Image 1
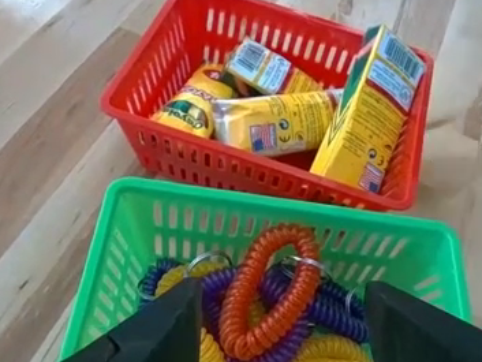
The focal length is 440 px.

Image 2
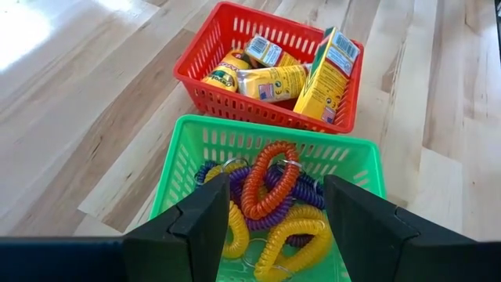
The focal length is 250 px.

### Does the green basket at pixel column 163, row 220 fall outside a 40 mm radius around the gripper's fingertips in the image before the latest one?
Yep

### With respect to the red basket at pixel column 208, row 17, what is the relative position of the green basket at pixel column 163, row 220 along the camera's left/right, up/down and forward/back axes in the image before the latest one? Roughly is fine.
16 mm to the left, 125 mm down, 65 mm back

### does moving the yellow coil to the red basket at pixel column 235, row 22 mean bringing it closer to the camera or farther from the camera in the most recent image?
Farther

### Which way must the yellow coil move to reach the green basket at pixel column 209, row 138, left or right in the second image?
Left

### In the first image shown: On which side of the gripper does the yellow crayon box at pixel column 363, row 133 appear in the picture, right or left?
Right

